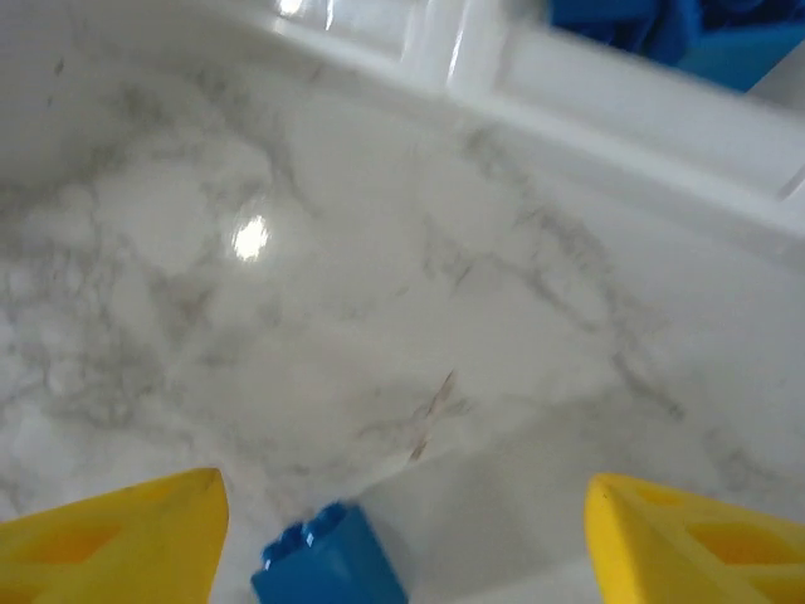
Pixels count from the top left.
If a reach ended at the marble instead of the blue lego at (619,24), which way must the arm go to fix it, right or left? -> Right
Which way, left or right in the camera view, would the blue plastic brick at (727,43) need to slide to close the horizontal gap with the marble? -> Left
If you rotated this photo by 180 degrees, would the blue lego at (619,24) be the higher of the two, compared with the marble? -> No
